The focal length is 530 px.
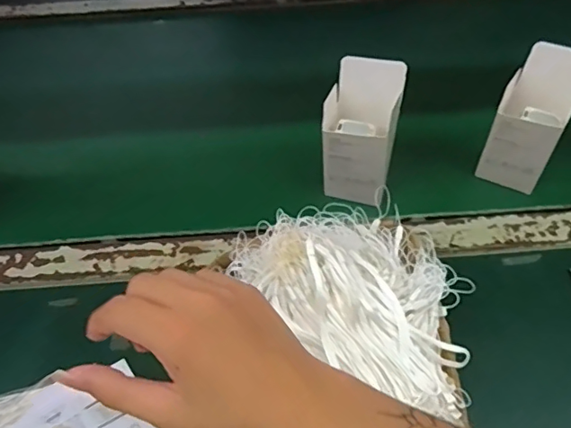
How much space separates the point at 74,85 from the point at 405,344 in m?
0.534

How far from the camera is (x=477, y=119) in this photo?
2.084ft

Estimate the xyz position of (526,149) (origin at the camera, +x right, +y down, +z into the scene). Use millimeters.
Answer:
(248, -66, 538)

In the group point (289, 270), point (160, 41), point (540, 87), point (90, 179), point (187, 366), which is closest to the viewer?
point (187, 366)

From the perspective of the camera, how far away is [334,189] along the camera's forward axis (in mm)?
572

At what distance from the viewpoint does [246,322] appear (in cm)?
28.1

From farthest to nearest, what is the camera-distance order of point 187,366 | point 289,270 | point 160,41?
point 160,41, point 289,270, point 187,366

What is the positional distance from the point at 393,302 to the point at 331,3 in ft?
1.747

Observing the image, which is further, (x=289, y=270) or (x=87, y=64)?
(x=87, y=64)

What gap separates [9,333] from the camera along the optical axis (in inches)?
20.37

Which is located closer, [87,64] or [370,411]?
[370,411]

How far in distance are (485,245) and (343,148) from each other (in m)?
0.175

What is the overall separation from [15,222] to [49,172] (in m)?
0.070

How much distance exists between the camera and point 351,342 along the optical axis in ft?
1.363

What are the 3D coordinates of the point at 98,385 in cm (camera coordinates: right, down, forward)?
(-10.2, 9.4, 29.3)

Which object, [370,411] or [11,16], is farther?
[11,16]

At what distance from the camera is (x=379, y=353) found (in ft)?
1.343

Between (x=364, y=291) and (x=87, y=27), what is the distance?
59.9 cm

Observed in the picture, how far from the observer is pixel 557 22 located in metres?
0.724

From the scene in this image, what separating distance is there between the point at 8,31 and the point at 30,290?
44.7 centimetres

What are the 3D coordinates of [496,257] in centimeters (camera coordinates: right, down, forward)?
(21.3, 4.4, 52.8)

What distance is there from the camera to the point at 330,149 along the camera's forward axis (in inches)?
20.73

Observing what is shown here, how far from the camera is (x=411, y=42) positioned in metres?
0.720
